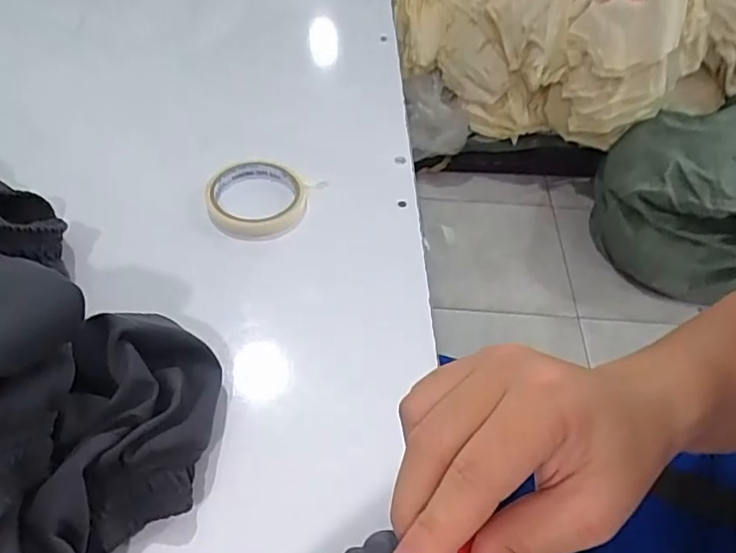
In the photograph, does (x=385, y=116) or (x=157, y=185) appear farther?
(x=157, y=185)

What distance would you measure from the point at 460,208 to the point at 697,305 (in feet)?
2.172

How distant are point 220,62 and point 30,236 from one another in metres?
0.841

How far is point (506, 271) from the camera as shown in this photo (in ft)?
5.057

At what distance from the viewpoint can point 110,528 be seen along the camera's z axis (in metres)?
0.329

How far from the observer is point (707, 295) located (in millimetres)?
1455

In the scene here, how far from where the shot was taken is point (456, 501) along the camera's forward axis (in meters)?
0.189

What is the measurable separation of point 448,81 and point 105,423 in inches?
60.43

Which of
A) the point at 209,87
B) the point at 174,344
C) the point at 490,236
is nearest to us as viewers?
the point at 174,344

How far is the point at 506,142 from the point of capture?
169.9cm

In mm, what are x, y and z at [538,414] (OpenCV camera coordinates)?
(58, 47, 197)

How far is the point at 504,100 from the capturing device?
5.327ft

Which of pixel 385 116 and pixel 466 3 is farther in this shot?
pixel 466 3

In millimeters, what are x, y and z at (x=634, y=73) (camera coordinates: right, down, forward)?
(667, -509, 1449)

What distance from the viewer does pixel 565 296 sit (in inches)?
58.97

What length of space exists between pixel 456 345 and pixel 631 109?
0.779 metres

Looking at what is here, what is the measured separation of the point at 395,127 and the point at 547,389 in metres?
0.892

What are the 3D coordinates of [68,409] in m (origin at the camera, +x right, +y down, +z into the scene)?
(-0.181, 0.080, 0.349)

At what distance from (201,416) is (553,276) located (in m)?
1.313

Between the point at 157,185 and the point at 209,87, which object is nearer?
the point at 209,87

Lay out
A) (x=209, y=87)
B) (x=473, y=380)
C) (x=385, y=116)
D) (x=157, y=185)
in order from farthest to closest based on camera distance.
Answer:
(x=157, y=185)
(x=209, y=87)
(x=385, y=116)
(x=473, y=380)

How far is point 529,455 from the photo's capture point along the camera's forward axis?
19.4cm

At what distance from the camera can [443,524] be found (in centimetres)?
18.7
